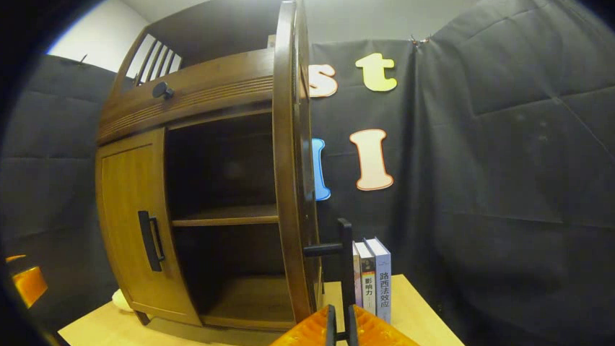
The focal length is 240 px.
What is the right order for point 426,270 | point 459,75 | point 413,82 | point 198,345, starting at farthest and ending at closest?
point 413,82 > point 426,270 > point 459,75 > point 198,345

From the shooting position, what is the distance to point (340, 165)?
1.021 m

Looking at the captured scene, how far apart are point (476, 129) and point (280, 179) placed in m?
0.770

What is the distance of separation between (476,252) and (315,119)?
902mm

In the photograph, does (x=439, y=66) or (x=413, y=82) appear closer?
(x=439, y=66)

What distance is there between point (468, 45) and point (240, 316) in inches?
49.05

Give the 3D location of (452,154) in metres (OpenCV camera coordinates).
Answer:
(0.517, -0.090, 0.713)

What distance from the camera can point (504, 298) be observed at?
0.381 m

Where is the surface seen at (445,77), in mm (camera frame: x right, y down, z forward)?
(547, -478, 764)

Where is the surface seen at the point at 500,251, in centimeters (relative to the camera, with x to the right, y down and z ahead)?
(54.3, 23.4, 44.8)

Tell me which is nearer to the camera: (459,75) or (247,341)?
(247,341)

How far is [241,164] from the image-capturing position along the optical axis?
714 millimetres

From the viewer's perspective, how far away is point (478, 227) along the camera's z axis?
0.553m

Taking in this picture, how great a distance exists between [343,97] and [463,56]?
59.7 cm

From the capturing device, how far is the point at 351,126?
3.404 feet

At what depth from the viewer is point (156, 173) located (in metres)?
0.408

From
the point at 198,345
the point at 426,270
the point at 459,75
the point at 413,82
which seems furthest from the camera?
the point at 413,82

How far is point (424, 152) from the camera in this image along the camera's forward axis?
0.918 meters

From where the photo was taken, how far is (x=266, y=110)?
0.404m

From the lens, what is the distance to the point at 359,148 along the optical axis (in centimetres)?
102.1

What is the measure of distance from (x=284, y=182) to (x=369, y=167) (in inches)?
36.98

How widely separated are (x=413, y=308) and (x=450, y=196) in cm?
45.3

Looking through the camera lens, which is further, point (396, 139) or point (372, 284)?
point (396, 139)
